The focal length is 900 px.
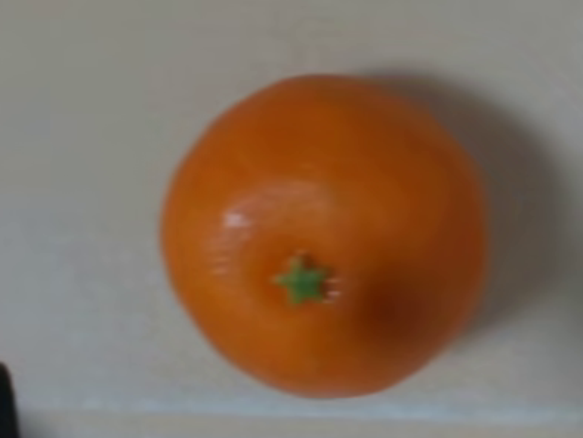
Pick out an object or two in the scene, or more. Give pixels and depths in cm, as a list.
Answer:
- orange [323, 234]: 18.4 cm

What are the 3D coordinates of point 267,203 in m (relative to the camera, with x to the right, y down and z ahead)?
(-0.005, -0.003, 0.186)

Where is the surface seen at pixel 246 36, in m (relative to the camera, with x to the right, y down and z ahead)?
(-0.012, -0.048, 0.234)

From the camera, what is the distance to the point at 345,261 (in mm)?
184

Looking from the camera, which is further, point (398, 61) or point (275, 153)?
point (398, 61)

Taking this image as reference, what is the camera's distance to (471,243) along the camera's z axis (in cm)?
19.7

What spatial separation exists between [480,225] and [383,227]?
0.03 meters

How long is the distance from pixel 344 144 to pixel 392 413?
3.98 inches

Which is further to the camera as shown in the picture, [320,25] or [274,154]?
[320,25]

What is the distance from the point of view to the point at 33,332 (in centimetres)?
26.6

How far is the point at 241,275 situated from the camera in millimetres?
190

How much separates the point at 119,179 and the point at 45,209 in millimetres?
23

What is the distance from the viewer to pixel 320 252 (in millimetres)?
184

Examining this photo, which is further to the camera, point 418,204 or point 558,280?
point 558,280

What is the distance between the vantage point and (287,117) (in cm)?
18.7

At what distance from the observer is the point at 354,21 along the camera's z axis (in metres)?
0.23

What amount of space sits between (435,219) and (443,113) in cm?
5.1

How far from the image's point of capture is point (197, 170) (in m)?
0.19
